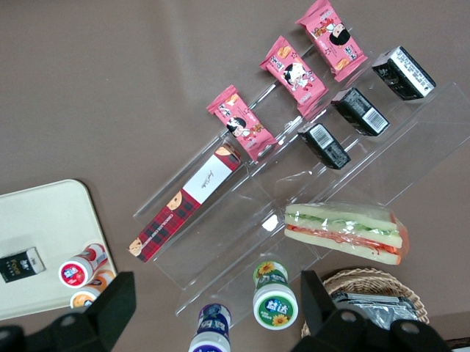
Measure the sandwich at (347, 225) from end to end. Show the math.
Physical size ~ 15.0 cm
Opposite edges: (286, 210), (407, 241)
Size in the image = sqrt((407 - 286)**2 + (241 - 210)**2) = 125 px
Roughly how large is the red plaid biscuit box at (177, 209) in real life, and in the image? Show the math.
Physical size ~ 24.3 cm
Opposite edges: (134, 255), (234, 150)
Size in the image = sqrt((234 - 134)**2 + (255 - 150)**2) = 145 px
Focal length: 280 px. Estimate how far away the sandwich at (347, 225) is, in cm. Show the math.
Distance = focal length * physical size / size in the image = 280 * 15.0 / 125 = 33.6 cm
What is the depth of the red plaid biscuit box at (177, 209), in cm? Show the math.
Distance = focal length * physical size / size in the image = 280 * 24.3 / 145 = 46.9 cm
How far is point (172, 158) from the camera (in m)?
0.550
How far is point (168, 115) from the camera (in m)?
0.535
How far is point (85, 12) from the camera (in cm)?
50.8
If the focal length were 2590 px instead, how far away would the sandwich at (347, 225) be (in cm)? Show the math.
Distance = focal length * physical size / size in the image = 2590 * 15.0 / 125 = 310.8 cm
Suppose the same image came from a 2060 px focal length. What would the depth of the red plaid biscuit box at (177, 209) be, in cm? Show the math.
Distance = focal length * physical size / size in the image = 2060 * 24.3 / 145 = 345.2 cm
